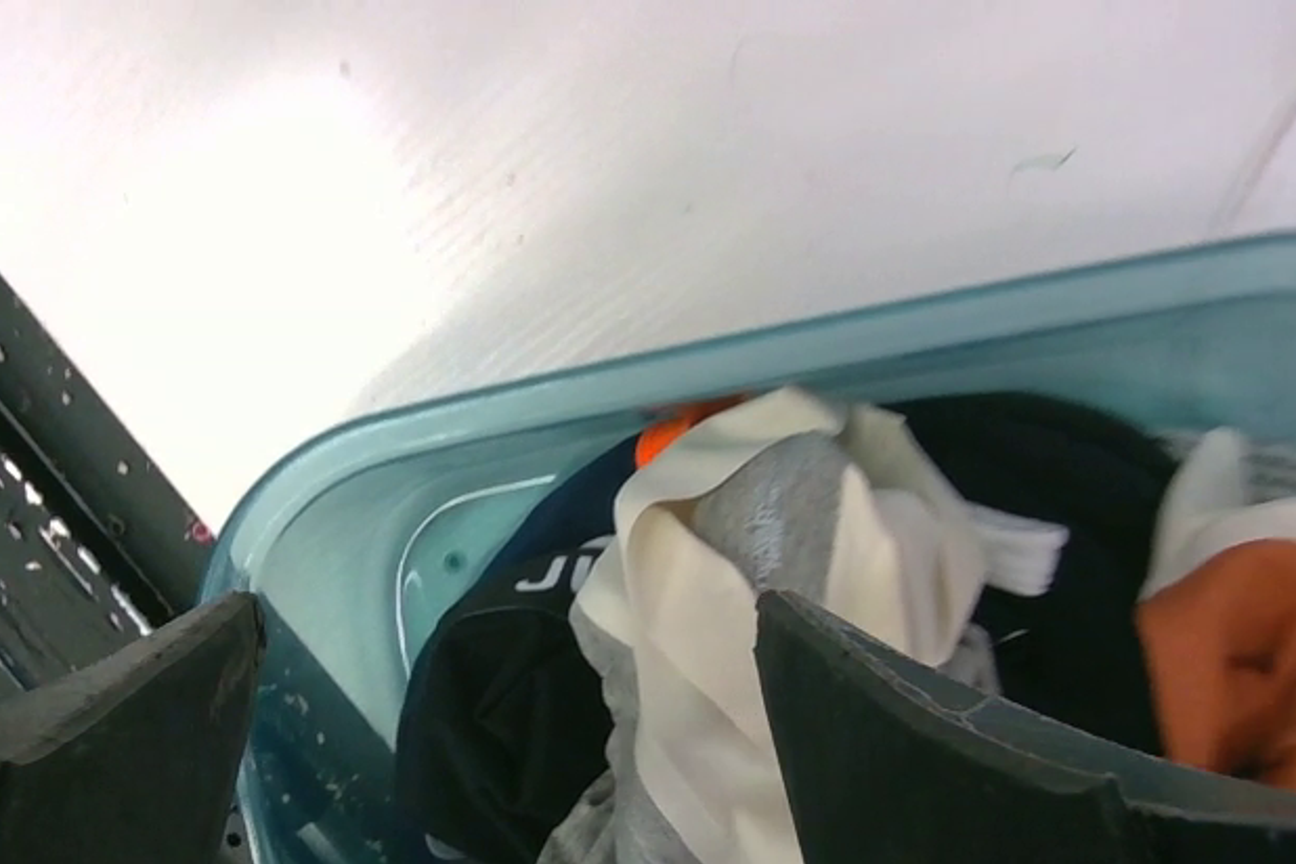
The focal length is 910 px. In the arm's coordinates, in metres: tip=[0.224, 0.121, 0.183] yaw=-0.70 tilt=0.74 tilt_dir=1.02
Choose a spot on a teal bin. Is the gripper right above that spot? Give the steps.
Teal bin: at (1242, 334)
Going straight down, the gripper lands at: (569, 486)
Offset right in the picture ≈ 0.179 m
Offset up in the picture ≈ 0.048 m
Picture right, in the arm's axes = (cos(yaw), sin(yaw)) = (cos(-0.70), sin(-0.70)) = (0.765, -0.644)
Picture up, in the arm's axes = (-sin(yaw), cos(yaw)) = (0.644, 0.765)
Move = offset right × picture right + offset up × picture up = 0.179 × (0.765, -0.644) + 0.048 × (0.644, 0.765) = (0.168, -0.079) m
Target = tip + move = (0.224, 0.121) + (0.168, -0.079) = (0.392, 0.042) m
Distance to move = √(0.168² + (-0.079)²) = 0.186 m
Lined up (within 0.02 m)? 0.186 ≥ 0.02, so no
